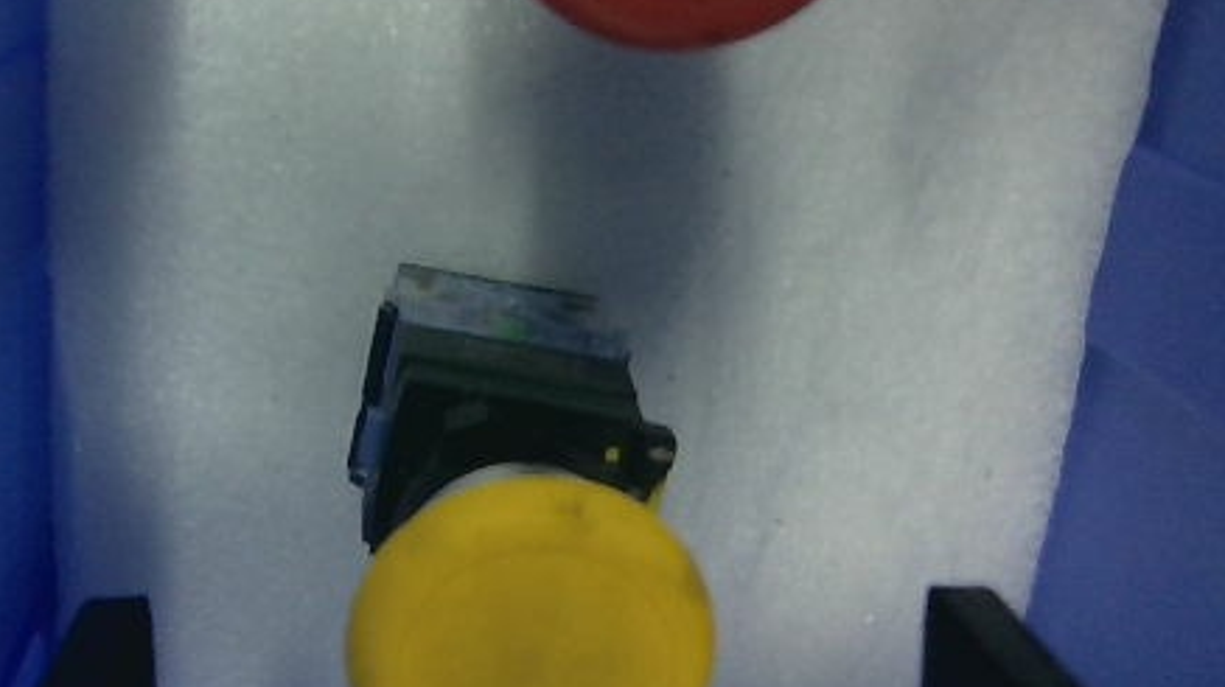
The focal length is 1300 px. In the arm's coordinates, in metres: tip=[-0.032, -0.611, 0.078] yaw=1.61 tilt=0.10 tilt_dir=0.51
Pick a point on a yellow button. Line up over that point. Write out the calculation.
Yellow button: at (528, 637)
Spot straight below the gripper: (529, 630)
Gap right in the picture ~ -0.003 m
Gap up in the picture ~ 0.016 m
Picture right, in the arm's axes = (cos(yaw), sin(yaw)) = (cos(1.61), sin(1.61)) = (-0.039, 0.999)
Picture up, in the arm's axes = (-sin(yaw), cos(yaw)) = (-0.999, -0.039)
Move = gap right * picture right + gap up * picture up = -0.003 * (-0.039, 0.999) + 0.016 * (-0.999, -0.039) = (-0.016, -0.004) m
Goal = tip + move = (-0.032, -0.611) + (-0.016, -0.004) = (-0.048, -0.615) m
Distance to move = sqrt((-0.016)**2 + (-0.004)**2) = 0.016 m
Lined up already (within 0.02 m)? 0.016 < 0.02, so yes
